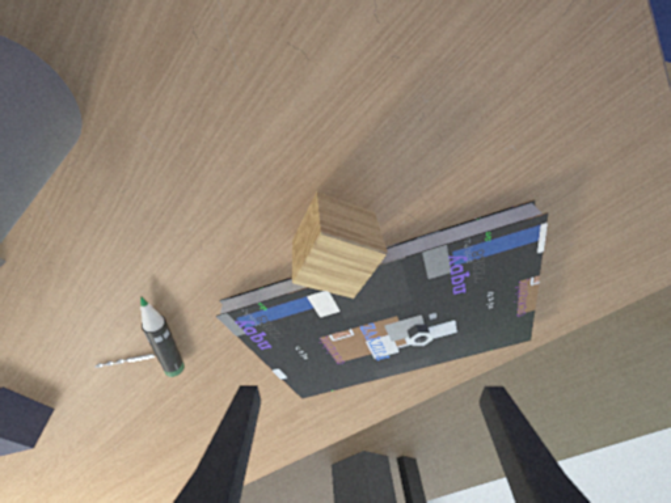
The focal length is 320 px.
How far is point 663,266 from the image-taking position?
0.824 feet

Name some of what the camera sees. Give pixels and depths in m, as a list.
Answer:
- book (410, 287): 0.216 m
- nut (420, 330): 0.241 m
- marker (161, 339): 0.229 m
- block (336, 246): 0.156 m

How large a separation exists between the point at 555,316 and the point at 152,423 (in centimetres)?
41.7

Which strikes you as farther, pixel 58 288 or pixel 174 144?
pixel 58 288

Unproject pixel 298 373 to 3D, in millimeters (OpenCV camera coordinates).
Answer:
(-32, 106, 279)

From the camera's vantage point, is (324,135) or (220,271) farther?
(220,271)

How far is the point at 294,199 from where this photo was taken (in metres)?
0.18

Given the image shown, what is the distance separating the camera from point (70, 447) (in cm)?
37.1

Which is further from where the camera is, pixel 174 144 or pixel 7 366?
pixel 7 366

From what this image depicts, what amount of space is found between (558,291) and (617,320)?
185.8 cm

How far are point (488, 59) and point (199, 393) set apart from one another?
34.6 centimetres

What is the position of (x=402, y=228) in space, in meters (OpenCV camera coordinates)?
(0.042, -0.014, 0.200)

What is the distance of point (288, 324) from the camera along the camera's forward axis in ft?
0.76

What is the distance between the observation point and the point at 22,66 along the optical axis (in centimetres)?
11.5

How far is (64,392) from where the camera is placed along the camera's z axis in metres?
0.29

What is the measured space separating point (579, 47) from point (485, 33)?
45 millimetres

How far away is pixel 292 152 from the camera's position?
16.1cm

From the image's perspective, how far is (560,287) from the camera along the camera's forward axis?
0.26 meters
